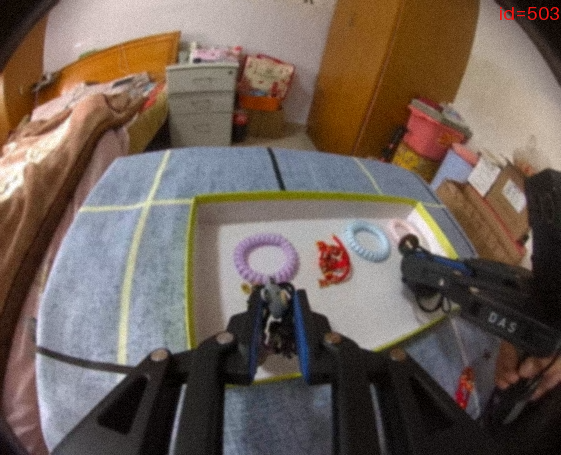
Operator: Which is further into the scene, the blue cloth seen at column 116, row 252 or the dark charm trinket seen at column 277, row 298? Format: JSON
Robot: {"value": "blue cloth"}
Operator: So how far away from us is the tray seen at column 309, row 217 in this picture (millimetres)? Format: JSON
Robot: {"value_mm": 222}
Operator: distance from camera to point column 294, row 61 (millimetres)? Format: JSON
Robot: {"value_mm": 1169}
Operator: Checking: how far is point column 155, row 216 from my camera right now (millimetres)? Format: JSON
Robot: {"value_mm": 193}
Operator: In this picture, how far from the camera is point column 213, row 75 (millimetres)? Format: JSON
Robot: {"value_mm": 833}
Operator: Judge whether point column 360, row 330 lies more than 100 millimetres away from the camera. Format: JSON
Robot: {"value": true}
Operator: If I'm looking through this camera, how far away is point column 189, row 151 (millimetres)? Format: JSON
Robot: {"value_mm": 279}
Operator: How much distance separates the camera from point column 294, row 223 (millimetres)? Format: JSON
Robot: {"value_mm": 216}
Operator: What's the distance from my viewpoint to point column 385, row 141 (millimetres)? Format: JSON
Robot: {"value_mm": 938}
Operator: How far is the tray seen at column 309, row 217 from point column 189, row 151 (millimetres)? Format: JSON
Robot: {"value_mm": 203}
